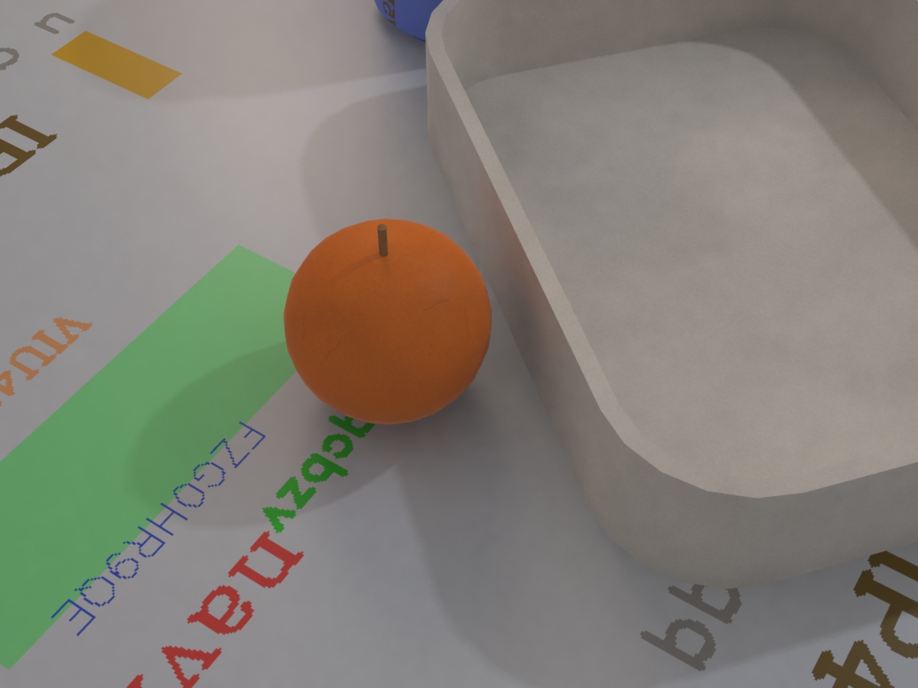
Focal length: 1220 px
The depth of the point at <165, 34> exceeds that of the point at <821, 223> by 78 millimetres.
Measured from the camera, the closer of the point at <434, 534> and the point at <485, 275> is the point at <434, 534>.
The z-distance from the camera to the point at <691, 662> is 322 millimetres.
